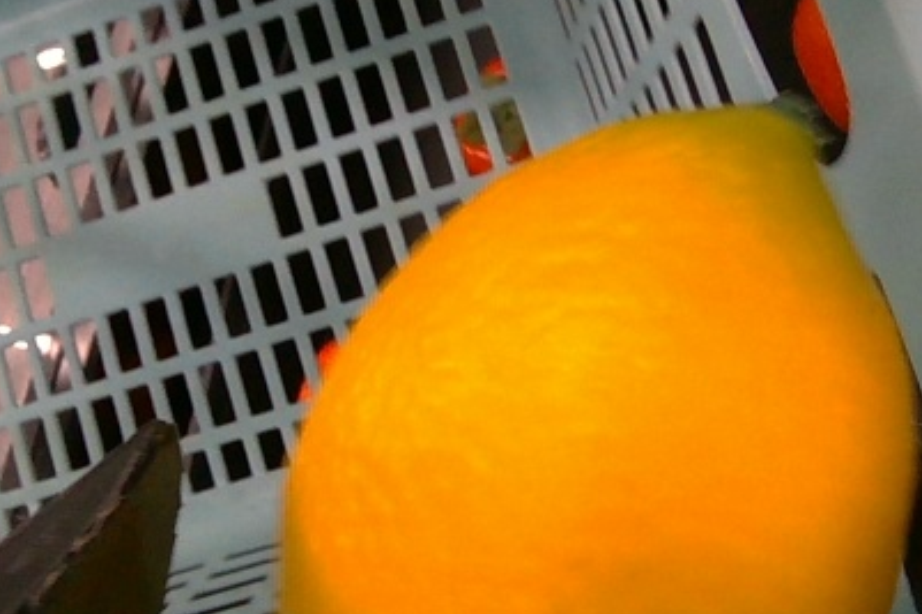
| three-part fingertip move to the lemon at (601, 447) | right by 0.005 m, up by 0.018 m, back by 0.019 m |
